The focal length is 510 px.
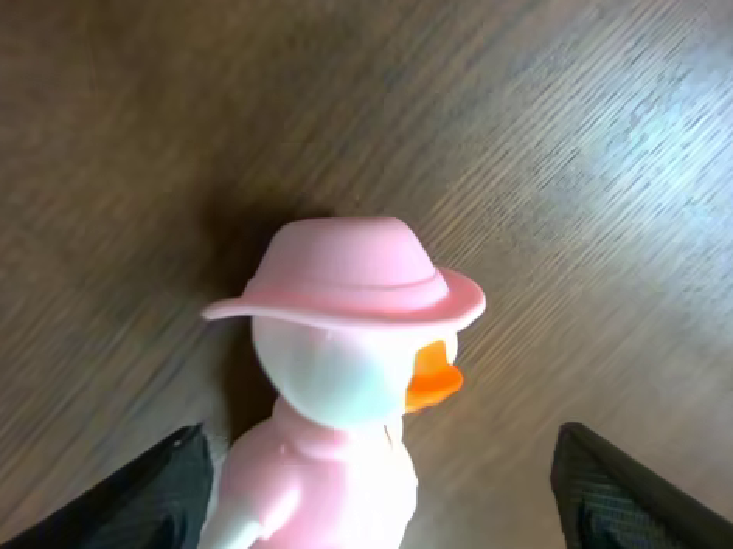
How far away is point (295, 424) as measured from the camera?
12.6 cm

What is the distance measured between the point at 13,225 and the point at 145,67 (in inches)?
2.03

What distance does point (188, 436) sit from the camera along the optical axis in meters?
0.09

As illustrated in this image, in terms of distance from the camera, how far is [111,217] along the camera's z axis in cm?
13.3

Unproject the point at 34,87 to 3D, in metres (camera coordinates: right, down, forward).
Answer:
(-0.078, -0.044, 0.120)

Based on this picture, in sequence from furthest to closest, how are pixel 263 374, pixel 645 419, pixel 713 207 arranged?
pixel 645 419 > pixel 713 207 > pixel 263 374

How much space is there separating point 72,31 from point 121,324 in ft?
0.24

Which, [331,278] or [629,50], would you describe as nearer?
[331,278]

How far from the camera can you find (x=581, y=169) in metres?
0.16

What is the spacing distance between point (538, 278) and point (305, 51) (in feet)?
0.34

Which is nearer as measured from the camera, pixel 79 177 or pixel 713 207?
pixel 79 177

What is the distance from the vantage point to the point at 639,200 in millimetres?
173

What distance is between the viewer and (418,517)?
19.4 cm

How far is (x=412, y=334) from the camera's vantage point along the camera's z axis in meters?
0.11

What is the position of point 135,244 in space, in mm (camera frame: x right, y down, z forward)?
(-62, -8, 137)

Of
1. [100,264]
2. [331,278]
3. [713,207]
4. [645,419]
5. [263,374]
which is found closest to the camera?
[331,278]

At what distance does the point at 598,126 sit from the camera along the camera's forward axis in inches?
6.29

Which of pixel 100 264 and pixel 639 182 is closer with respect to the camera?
pixel 100 264

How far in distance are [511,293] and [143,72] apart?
128 mm

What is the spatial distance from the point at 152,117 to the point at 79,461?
0.340 feet

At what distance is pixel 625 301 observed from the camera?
186 millimetres

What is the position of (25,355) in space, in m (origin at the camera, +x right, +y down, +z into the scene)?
(-0.092, 0.022, 0.139)

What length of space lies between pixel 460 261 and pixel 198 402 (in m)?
0.09
